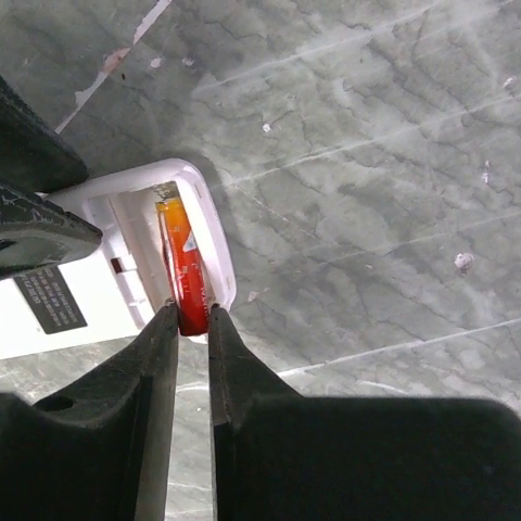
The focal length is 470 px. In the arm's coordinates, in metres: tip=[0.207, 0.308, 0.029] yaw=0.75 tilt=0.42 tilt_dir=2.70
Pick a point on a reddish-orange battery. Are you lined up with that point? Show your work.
Reddish-orange battery: at (178, 243)
Where the gripper would land: (204, 285)
Offset right in the image ≈ -0.006 m
Offset up in the image ≈ 0.023 m
Image right, in the arm's axes = (cos(yaw), sin(yaw)) = (cos(0.75), sin(0.75)) = (0.732, 0.682)
Image up, in the arm's axes = (-sin(yaw), cos(yaw)) = (-0.682, 0.732)
Move = offset right * image right + offset up * image up = -0.006 * (0.732, 0.682) + 0.023 * (-0.682, 0.732) = (-0.020, 0.013) m
New position = tip + move = (0.207, 0.308) + (-0.020, 0.013) = (0.187, 0.321) m
Distance to move = sqrt((-0.020)^2 + 0.013^2) = 0.024 m
Lined up (within 0.02 m)? 0.024 >= 0.02, so no
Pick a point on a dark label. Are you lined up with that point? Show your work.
Dark label: at (41, 284)
Where the gripper would land: (204, 285)
Offset right in the image ≈ -0.051 m
Offset up in the image ≈ 0.007 m
Image right, in the arm's axes = (cos(yaw), sin(yaw)) = (cos(0.75), sin(0.75)) = (0.732, 0.682)
Image up, in the arm's axes = (-sin(yaw), cos(yaw)) = (-0.682, 0.732)
Move = offset right * image right + offset up * image up = -0.051 * (0.732, 0.682) + 0.007 * (-0.682, 0.732) = (-0.042, -0.030) m
New position = tip + move = (0.207, 0.308) + (-0.042, -0.030) = (0.165, 0.278) m
Distance to move = sqrt((-0.042)^2 + (-0.030)^2) = 0.052 m
Lined up (within 0.02 m)? 0.052 >= 0.02, so no
